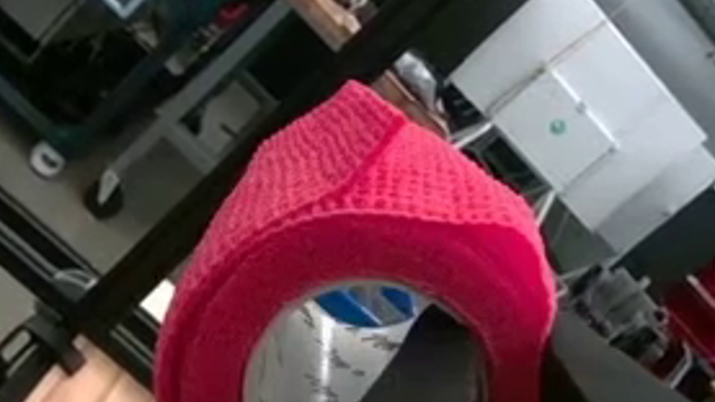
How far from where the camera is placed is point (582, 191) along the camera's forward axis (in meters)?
5.121

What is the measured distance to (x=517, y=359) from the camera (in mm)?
94

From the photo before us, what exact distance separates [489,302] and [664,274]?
4.857m

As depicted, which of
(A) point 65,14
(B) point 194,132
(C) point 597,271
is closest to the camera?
(C) point 597,271

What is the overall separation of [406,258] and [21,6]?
275.2 cm

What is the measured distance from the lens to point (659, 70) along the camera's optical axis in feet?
16.295

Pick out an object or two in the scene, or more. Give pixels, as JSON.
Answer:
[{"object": "red bandage roll", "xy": [347, 310]}]

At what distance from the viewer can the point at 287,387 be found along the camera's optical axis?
10.8 centimetres

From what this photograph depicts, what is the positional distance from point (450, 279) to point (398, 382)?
0.017 meters

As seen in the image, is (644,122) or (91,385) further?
(644,122)

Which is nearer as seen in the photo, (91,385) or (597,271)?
(597,271)

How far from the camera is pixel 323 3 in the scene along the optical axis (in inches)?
98.89

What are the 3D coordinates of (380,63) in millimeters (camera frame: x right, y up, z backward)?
(21, 115, -696)

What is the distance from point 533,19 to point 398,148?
16.345 feet

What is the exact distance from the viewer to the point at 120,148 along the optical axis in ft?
9.379

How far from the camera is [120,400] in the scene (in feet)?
2.464

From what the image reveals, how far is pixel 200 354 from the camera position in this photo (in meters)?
0.102

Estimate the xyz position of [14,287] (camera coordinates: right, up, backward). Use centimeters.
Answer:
(-85.9, -21.8, -217.5)
